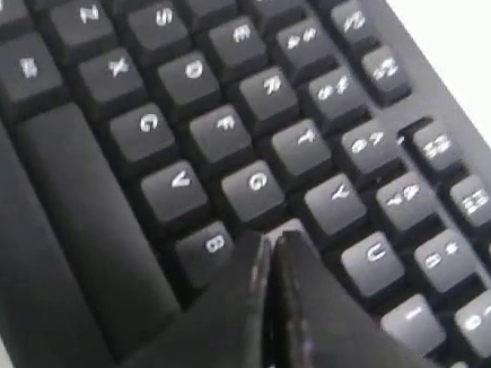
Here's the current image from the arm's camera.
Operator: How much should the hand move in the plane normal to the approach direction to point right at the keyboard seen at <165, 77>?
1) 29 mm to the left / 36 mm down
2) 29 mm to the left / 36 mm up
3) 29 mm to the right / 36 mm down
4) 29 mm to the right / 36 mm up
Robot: 2
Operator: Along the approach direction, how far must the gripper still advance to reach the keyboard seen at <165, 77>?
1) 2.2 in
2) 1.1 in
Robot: 1
